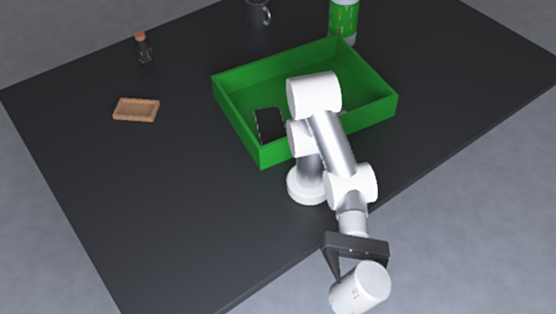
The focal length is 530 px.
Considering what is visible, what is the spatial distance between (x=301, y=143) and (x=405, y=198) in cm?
111.0

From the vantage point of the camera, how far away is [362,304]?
92.5cm

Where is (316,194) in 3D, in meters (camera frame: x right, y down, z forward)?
(0.088, 0.085, 1.212)

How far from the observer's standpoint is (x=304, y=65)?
1549 millimetres

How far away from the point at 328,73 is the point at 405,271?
1090 mm

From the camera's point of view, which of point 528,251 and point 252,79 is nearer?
point 252,79

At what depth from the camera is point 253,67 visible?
4.796ft

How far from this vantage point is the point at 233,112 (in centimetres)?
134.2

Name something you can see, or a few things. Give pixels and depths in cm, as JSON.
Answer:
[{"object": "can", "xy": [360, 289], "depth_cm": 90.5}, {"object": "tray", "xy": [136, 109], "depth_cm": 145.2}, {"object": "phone", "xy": [270, 125], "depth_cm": 139.1}, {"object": "mug", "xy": [257, 12], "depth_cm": 163.2}]

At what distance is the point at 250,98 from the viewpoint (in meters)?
1.471

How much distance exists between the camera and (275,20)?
1709 mm

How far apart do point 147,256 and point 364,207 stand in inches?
18.91

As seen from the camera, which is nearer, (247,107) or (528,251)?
(247,107)

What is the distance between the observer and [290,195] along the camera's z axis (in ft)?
4.090

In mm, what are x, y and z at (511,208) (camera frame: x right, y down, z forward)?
(903, 198, 2038)

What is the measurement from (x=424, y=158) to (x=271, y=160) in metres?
0.384

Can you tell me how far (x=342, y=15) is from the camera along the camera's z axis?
152.0cm
